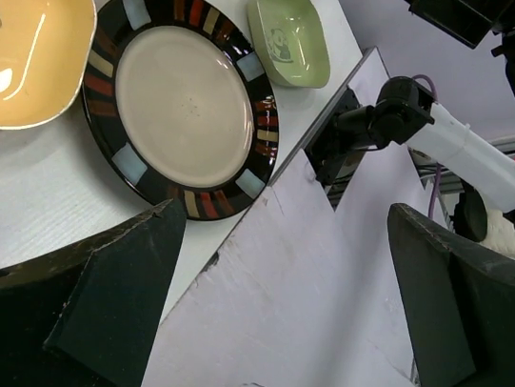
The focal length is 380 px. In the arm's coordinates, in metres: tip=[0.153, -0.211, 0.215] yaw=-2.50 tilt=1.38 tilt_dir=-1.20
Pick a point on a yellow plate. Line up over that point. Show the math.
Yellow plate: pixel (48, 7)
Spot straight below the gripper: (62, 249)
Error right in the picture ≈ -0.053 m
Error up in the picture ≈ 0.170 m
Picture right, in the arm's axes = (cos(yaw), sin(yaw)) = (cos(-2.50), sin(-2.50)) = (-0.801, -0.598)
Picture up, in the arm's axes = (-sin(yaw), cos(yaw)) = (0.598, -0.801)
Move = error right · picture right + error up · picture up = -0.053 · (-0.801, -0.598) + 0.170 · (0.598, -0.801) = (0.144, -0.104) m
Target = tip + move = (0.153, -0.211) + (0.144, -0.104) = (0.297, -0.315) m
Distance to move = √(0.144² + (-0.104)²) = 0.178 m
Already lined up (within 0.02 m)? 0.178 ≥ 0.02, so no
